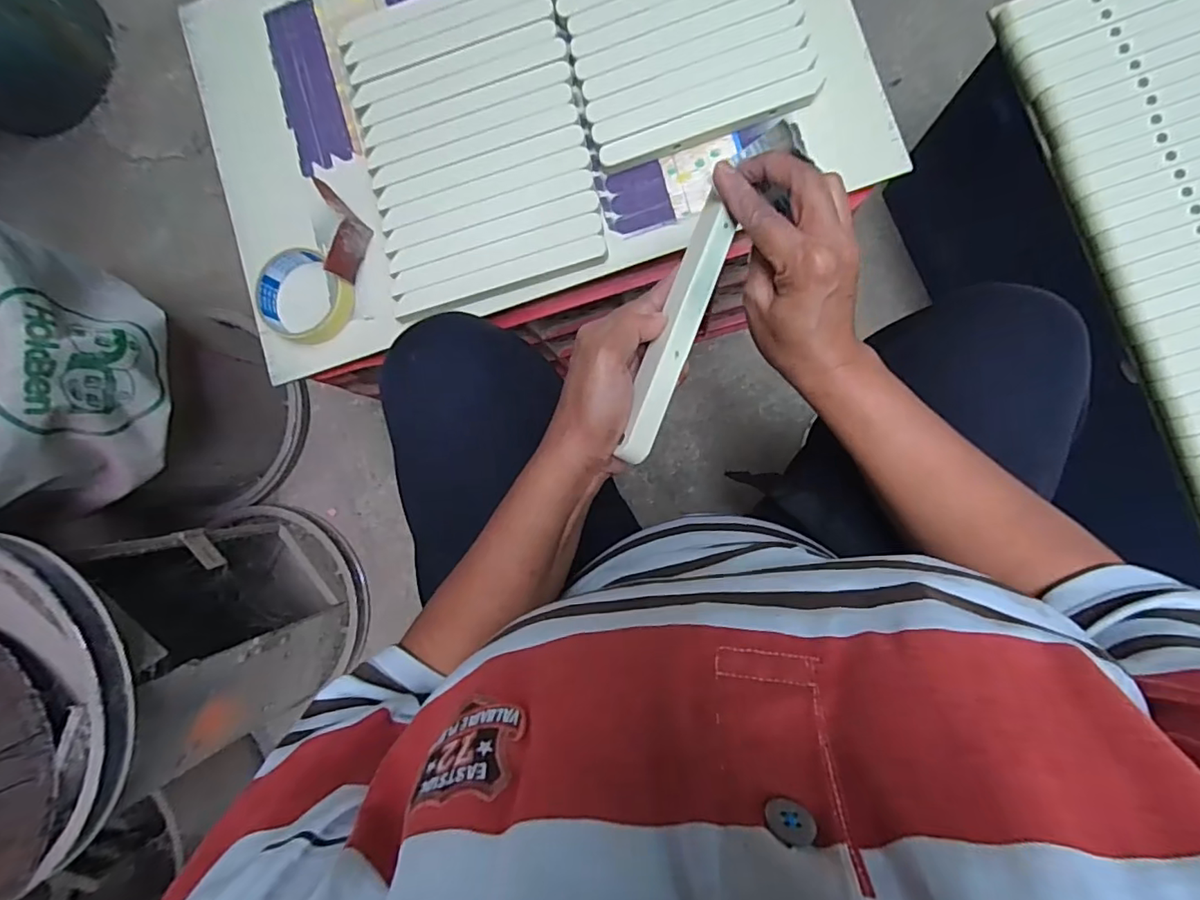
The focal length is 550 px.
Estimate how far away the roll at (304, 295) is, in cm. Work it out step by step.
Edges: (255, 295), (355, 296)
Real size ~ 9.3 cm
Apparent size = sqrt((355 - 255)**2 + (296 - 295)**2) = 100 px
Distance = focal length * real size / apparent size = 550 * 9.3 / 100 = 51.1 cm
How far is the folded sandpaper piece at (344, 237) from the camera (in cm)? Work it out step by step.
Edges: (315, 177), (353, 284)
Real size ~ 10.3 cm
Apparent size = sqrt((353 - 315)**2 + (284 - 177)**2) = 114 px
Distance = focal length * real size / apparent size = 550 * 10.3 / 114 = 49.7 cm
